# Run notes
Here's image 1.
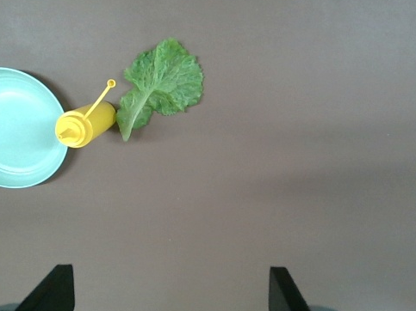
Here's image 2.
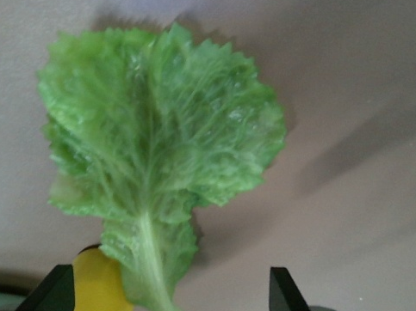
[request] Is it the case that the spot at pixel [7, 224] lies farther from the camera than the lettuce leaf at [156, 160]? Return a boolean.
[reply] true
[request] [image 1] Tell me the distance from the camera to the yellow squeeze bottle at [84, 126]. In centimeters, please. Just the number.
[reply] 41
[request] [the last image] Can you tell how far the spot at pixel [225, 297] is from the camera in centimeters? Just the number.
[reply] 26
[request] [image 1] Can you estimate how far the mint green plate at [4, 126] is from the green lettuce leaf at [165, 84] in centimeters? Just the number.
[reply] 28
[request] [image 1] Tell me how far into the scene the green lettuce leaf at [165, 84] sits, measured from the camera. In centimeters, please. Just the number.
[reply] 52
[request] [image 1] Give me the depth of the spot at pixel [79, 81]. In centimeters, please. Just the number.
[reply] 54
